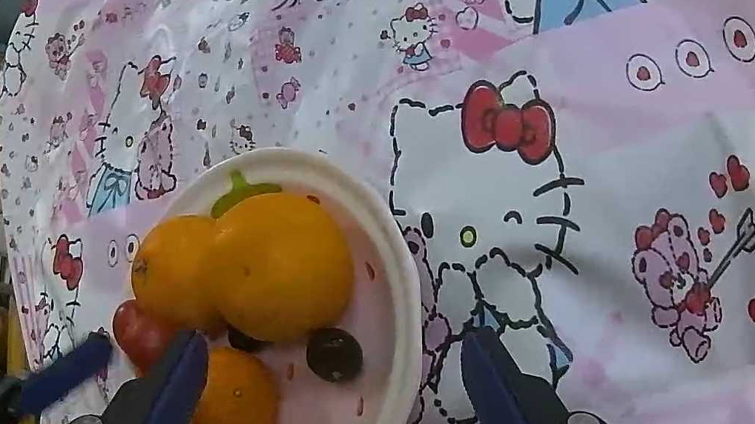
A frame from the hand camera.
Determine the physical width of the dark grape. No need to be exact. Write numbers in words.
Twenty-three millimetres

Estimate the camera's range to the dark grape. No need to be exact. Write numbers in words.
One hundred seventy-eight millimetres

